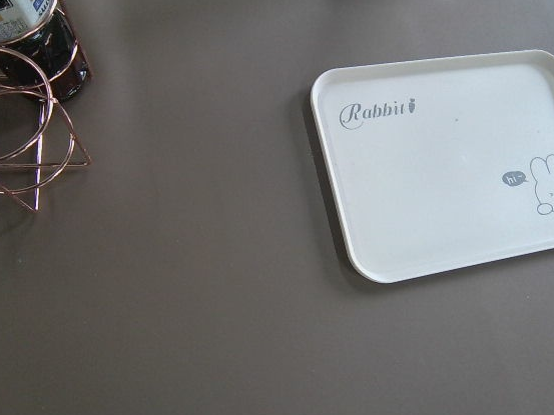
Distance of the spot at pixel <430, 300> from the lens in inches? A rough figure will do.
17 inches
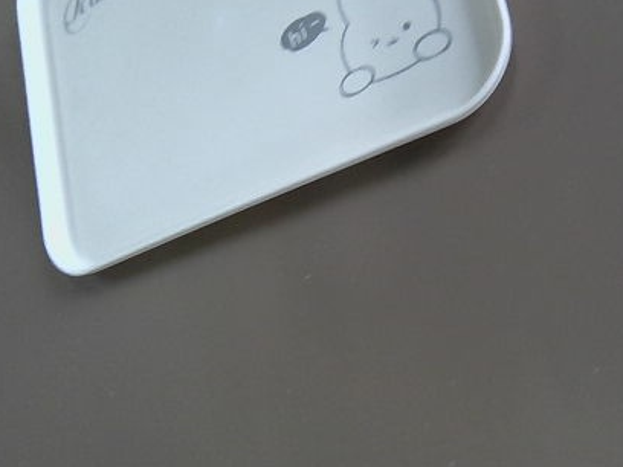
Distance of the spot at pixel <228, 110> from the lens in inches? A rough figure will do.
16 inches
